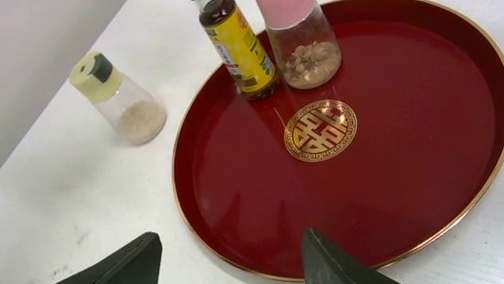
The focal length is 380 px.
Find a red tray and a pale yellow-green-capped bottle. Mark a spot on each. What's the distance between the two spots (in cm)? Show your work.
Red tray: pixel (413, 148), depth ≈ 30.3 cm
Pale yellow-green-capped bottle: pixel (119, 102), depth ≈ 42.0 cm
Difference across the image ≈ 28.4 cm
Depth difference = 42.0 - 30.3 = 11.7 cm
Straight-line distance = √(difference across the image² + depth difference²) = √(28.4² + 11.7²) = 30.7 cm
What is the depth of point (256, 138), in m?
0.385
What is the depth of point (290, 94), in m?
0.393
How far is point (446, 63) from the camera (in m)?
0.327
